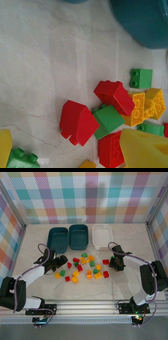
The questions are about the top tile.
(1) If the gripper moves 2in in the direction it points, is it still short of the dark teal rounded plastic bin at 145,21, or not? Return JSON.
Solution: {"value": true}
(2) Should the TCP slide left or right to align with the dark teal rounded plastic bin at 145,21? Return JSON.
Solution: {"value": "right"}
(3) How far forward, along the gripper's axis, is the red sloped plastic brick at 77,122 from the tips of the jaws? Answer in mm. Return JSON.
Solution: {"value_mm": 36}
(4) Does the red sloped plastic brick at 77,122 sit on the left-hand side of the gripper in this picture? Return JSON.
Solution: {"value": false}
